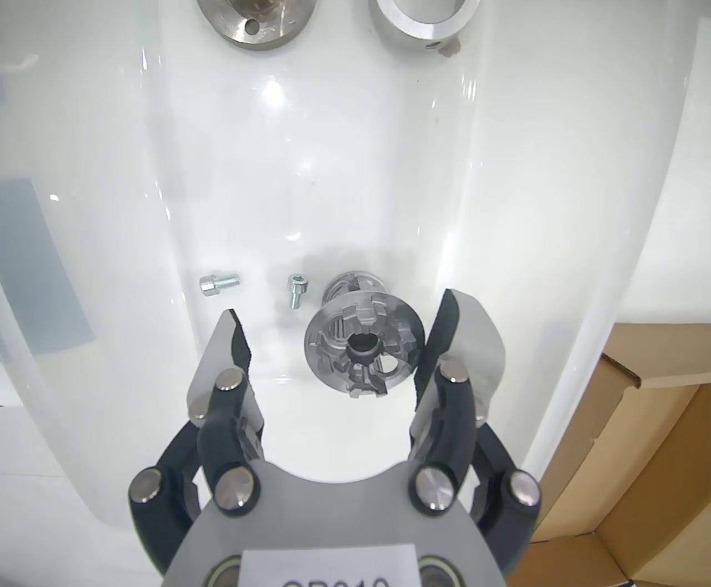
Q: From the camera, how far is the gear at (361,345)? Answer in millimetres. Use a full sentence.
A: The depth of the gear at (361,345) is 111 millimetres.
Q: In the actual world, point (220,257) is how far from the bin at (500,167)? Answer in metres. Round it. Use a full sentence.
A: The segment joining point (220,257) and the bin at (500,167) has a length of 0.18 metres.
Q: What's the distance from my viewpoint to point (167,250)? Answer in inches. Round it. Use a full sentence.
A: The depth of point (167,250) is 6 inches.
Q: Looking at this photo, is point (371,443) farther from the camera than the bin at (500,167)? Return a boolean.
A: True
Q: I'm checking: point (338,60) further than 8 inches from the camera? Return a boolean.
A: False
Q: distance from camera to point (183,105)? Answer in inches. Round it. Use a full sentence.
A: In this image, the depth of point (183,105) is roughly 5 inches.
